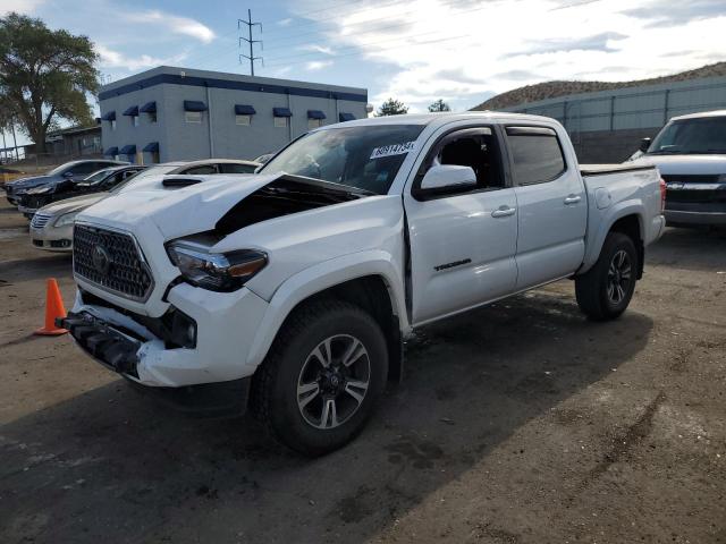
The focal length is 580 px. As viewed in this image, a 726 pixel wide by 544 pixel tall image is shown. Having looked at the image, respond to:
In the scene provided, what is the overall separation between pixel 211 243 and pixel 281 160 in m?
2.01

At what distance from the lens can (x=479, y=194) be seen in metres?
4.19

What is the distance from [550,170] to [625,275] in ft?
5.08

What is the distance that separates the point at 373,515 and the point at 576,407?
5.80 feet

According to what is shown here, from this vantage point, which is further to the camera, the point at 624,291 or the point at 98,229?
the point at 624,291

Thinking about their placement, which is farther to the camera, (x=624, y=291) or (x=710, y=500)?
(x=624, y=291)

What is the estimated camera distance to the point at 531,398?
4043mm

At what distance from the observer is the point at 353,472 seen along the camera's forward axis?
126 inches

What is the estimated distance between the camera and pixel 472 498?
293 cm

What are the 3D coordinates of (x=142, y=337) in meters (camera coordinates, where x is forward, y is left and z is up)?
(3.21, 1.22, -0.36)

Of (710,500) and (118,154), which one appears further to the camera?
(118,154)

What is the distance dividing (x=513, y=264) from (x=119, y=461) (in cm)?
301

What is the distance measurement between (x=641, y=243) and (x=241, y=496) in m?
4.69

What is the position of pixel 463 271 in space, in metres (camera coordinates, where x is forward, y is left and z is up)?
(4.04, -0.70, 0.00)

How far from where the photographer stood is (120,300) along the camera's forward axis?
3.24 meters

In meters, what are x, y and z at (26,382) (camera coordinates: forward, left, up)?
(4.57, 2.65, -0.87)

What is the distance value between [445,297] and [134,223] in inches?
79.1

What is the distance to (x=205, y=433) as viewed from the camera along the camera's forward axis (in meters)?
3.70

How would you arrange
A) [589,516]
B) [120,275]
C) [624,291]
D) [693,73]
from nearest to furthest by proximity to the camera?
[589,516] < [120,275] < [624,291] < [693,73]

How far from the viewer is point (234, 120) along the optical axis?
3036 centimetres

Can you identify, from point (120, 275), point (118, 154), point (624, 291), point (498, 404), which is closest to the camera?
point (120, 275)

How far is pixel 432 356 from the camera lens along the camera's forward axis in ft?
16.1

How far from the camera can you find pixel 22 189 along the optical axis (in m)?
15.1
